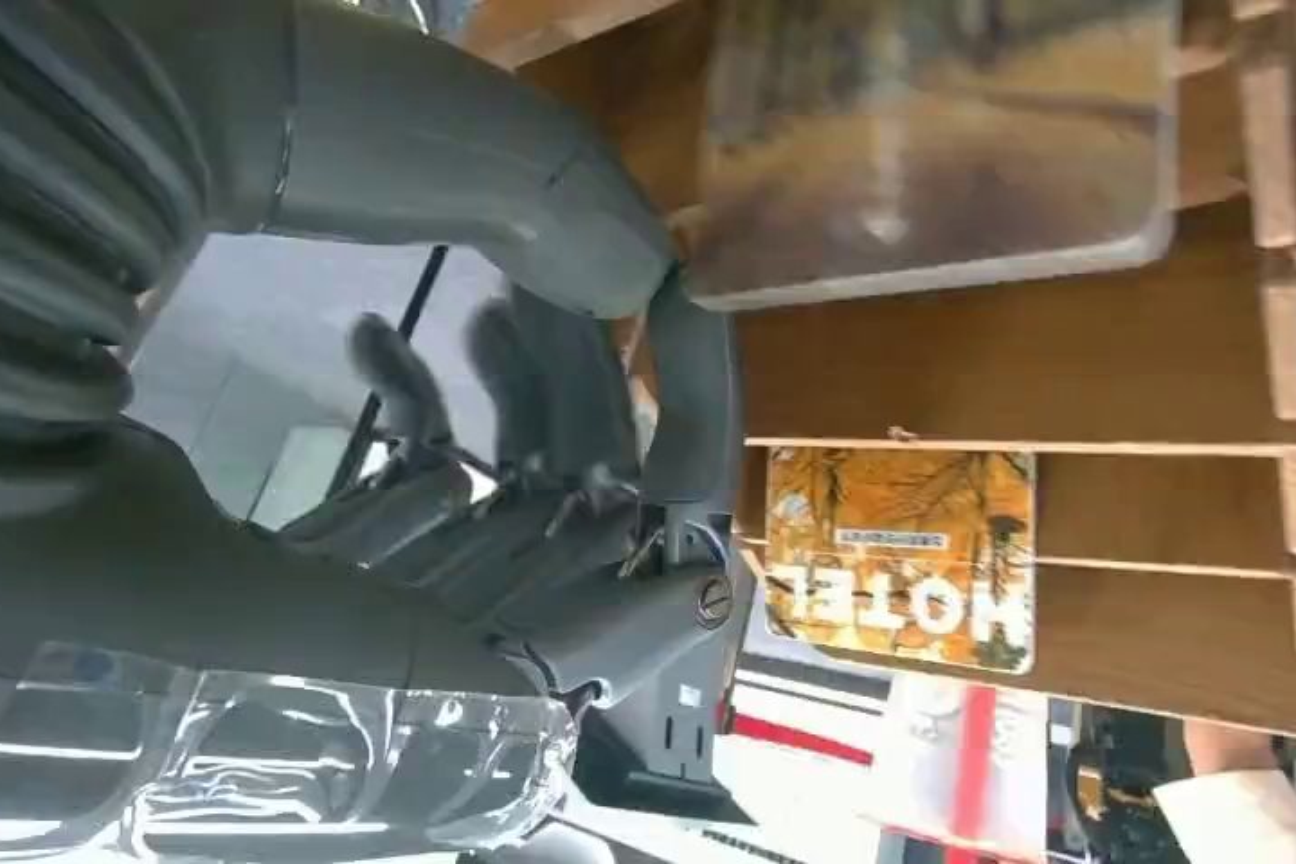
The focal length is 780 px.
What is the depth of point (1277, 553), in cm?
11.6
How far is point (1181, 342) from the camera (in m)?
0.11
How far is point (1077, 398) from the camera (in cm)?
11.9
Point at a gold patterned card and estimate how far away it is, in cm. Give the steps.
Position in the image: (900, 562)
Opposite edges: (767, 555), (1032, 563)
Apparent span = sqrt((1032 - 767)**2 + (563 - 555)**2) = 265 px
Actual span ~ 5.2 cm
Depth = focal length * actual span / apparent span = 780 * 5.2 / 265 = 15.3 cm
